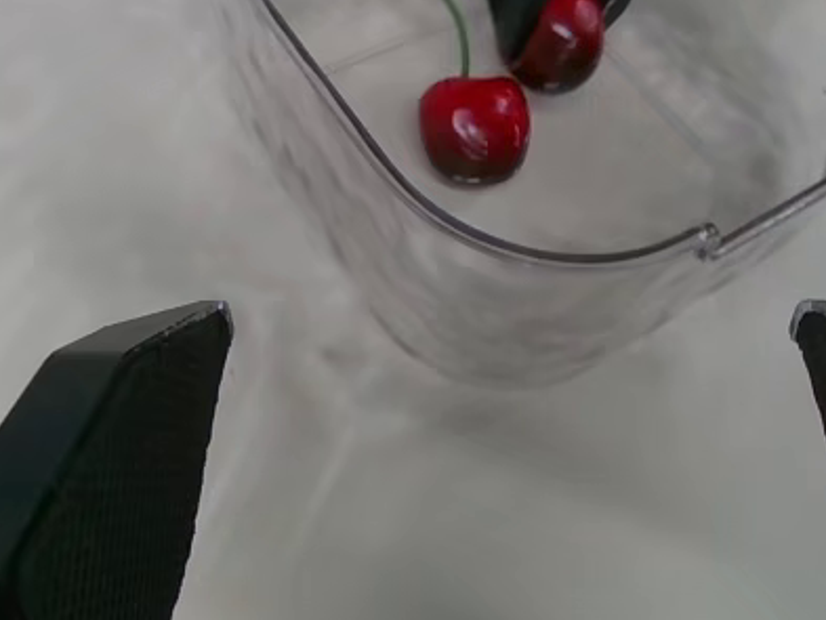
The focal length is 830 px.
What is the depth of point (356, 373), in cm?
20.0
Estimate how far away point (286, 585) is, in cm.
17.2
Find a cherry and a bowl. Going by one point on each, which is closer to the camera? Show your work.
Cherry: pixel (471, 118), depth ≈ 21.6 cm
Bowl: pixel (789, 34), depth ≈ 28.3 cm
Depths: 21.6 < 28.3
Closer to the camera: cherry
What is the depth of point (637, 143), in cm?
24.9
